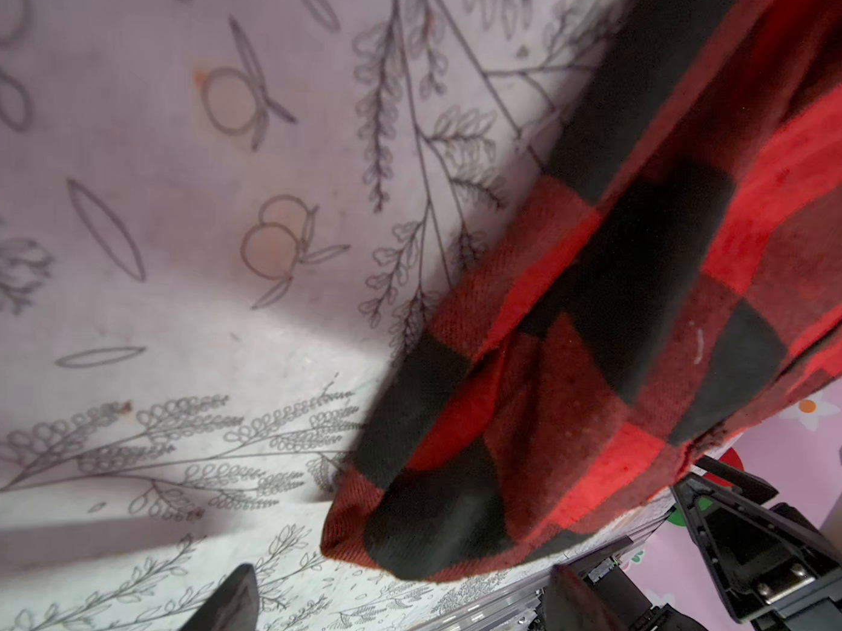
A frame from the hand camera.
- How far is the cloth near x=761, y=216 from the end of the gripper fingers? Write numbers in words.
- eleven centimetres
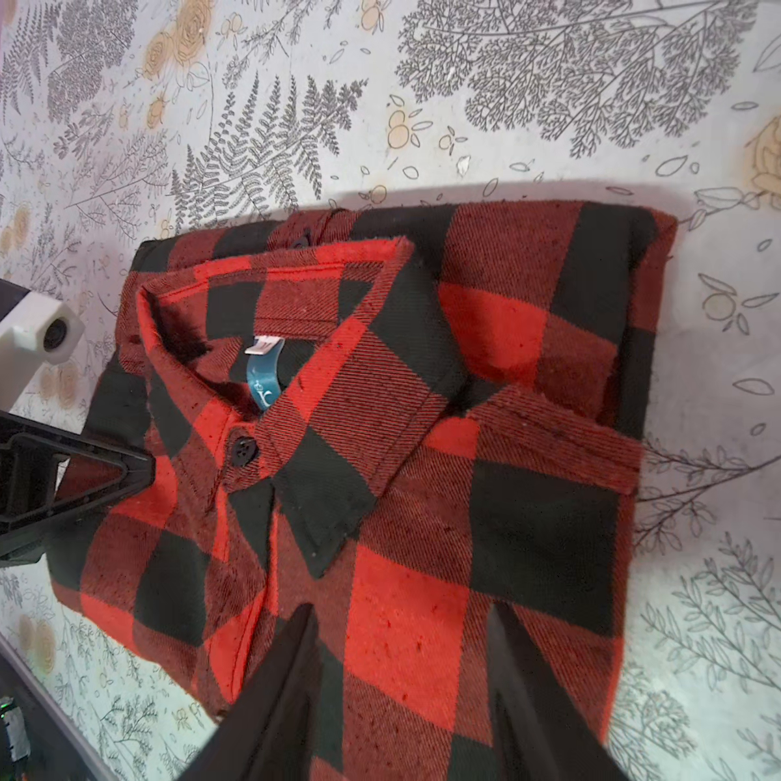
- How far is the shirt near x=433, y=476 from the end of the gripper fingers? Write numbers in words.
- six centimetres
